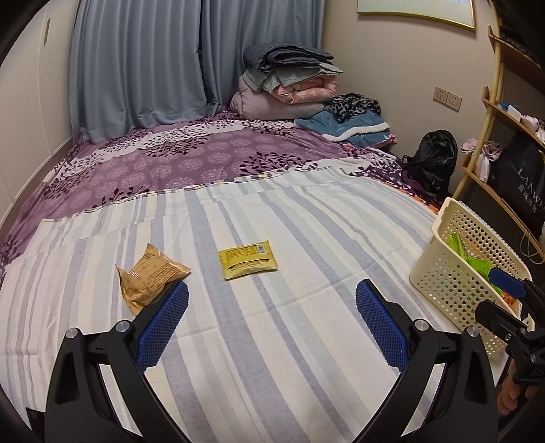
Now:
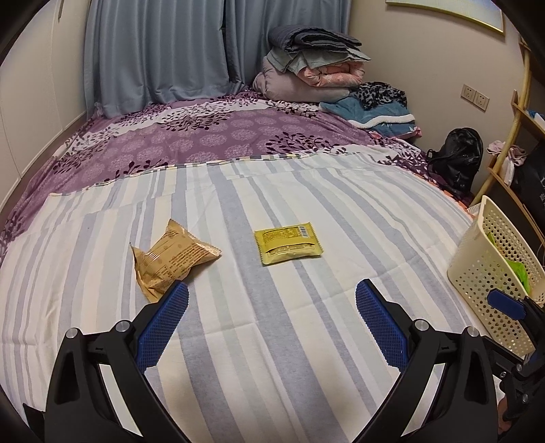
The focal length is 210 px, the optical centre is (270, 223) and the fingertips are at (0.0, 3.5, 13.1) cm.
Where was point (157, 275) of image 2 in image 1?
[138, 290]
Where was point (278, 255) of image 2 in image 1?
[238, 270]
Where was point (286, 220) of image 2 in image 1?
[248, 239]
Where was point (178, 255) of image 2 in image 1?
[154, 273]
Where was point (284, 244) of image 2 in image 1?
[243, 261]
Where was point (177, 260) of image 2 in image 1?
[154, 277]
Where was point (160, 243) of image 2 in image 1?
[139, 264]
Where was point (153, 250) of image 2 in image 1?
[134, 270]
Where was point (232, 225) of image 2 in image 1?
[200, 247]
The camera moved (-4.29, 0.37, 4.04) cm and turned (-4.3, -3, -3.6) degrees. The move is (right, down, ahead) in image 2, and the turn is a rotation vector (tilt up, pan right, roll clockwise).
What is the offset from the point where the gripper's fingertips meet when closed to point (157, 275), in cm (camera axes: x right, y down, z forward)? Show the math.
Same point in image 1: (138, 290)
Lens distortion: too large to triangulate
Depth ~ 19.3 cm
Right of the camera ~ -11.8 cm
Down from the camera ~ 5.5 cm
Offset = (right, down, depth) - fingertips = (-11.8, 5.5, 19.3) - (0.0, 3.5, 13.1) = (-11.8, 2.0, 6.2) cm
Would closing now pinch that exact spot? no
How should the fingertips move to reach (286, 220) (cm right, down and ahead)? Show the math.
Same point in image 1: (248, 239)
Lens distortion: small
Without the rotation = (248, 239) rotated by (4.3, 3, 3.6) degrees = (259, 222)
Disparity in x = 259 - 286 = -27 px
Pixels from centre = 259 - 270 = -11 px
Depth = (focal length * move right - pixels from centre * move ahead) / disparity = (210 * (-4.29) - (-11) * 4.04) / (-27) = (-900.9 - (-44.44)) / (-27) = -856.46 / (-27) = 31.7 cm
Right of the camera = (x - centre x) * depth / focal length = (286 - 270) * 31.7 / 210 = 2.4 cm
Down from the camera = (y - centre y) * depth / focal length = (220 - 223) * 31.7 / 210 = -0.5 cm
Offset = (right, down, depth) - fingertips = (2.4, -0.5, 31.7) - (0.0, 3.5, 13.1) = (2.4, -4.0, 18.6) cm
Would closing now pinch that exact spot? no
